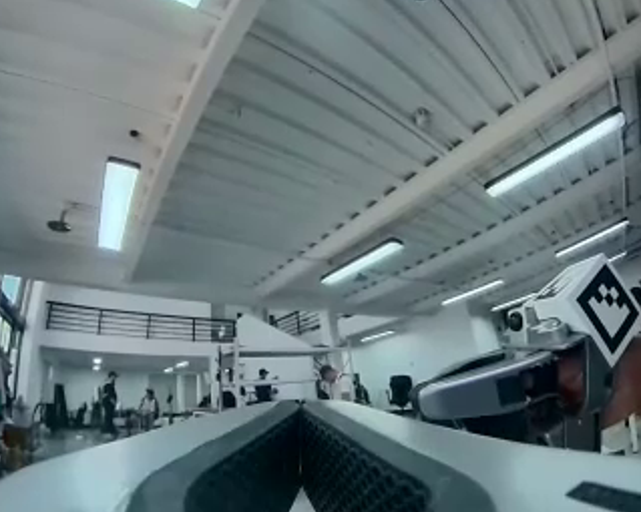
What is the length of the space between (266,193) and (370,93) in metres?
1.228

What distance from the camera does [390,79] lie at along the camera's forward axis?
1710mm

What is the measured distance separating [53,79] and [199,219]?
5.725 ft

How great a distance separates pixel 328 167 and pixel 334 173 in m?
0.090

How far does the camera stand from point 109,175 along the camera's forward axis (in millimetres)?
1544

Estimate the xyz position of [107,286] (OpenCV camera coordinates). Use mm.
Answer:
(-2605, 384, 3209)

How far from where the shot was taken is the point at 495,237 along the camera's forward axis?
390.6 centimetres

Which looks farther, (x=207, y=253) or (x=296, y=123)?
(x=207, y=253)

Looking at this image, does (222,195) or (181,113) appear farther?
(222,195)

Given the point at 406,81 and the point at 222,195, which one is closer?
the point at 406,81

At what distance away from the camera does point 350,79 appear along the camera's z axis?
5.501ft

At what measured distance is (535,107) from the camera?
74.08 inches

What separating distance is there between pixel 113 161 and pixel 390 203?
231.1 centimetres

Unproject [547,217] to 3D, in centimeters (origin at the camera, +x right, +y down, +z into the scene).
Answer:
(306.3, -49.8, 360.3)

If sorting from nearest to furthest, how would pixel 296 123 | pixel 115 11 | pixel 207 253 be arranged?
pixel 115 11 < pixel 296 123 < pixel 207 253

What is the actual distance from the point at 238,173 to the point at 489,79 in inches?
76.85

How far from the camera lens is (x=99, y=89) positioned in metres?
1.365

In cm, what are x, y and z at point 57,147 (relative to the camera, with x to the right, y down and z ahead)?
(-184.6, -77.1, 162.6)

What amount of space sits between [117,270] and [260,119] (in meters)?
2.814

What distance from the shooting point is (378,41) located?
1467 millimetres

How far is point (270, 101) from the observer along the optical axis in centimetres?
173.7

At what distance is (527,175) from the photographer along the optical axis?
216.4cm

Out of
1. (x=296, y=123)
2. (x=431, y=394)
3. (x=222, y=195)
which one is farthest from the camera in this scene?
(x=222, y=195)
